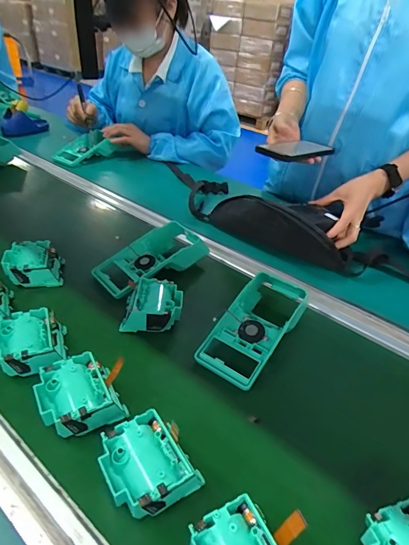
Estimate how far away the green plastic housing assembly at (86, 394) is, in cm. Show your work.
Edge pixels: (38, 410), (111, 383)
Physical size ≈ 8.2 cm
Size in pixels = sqrt((111 - 38)^2 + (410 - 383)^2) = 78 px
Focal length ≈ 370 px
Distance = focal length * physical size / size in pixels = 370 * 8.2 / 78 = 38.9 cm
